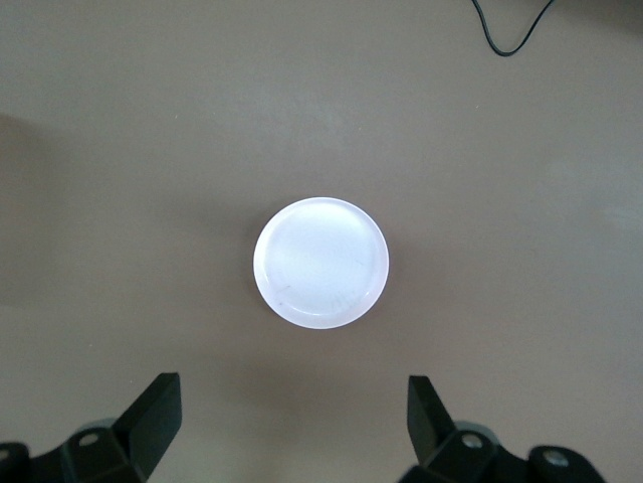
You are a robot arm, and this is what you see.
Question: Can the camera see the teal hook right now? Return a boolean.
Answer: False

Question: Locate the white plate and estimate the distance from the camera (centimeters).
Answer: <322, 263>, 54.9cm

